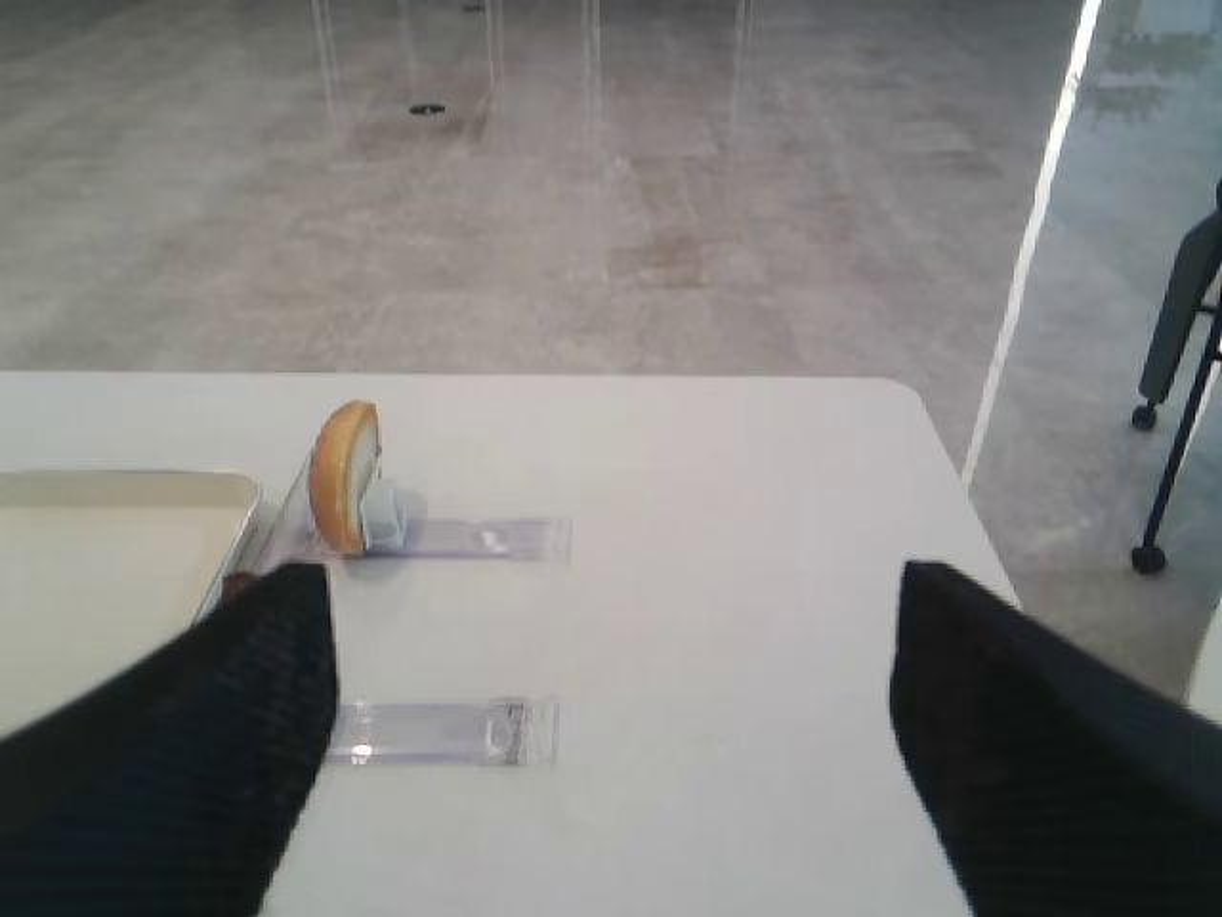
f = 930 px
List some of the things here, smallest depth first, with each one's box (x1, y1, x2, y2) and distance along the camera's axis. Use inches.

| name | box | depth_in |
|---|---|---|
| clear plastic strip | [327, 697, 559, 766] | 19.0 |
| bread slice | [309, 401, 380, 554] | 21.1 |
| beige tray | [0, 472, 260, 736] | 22.9 |
| clear plastic strip | [256, 466, 571, 573] | 24.0 |

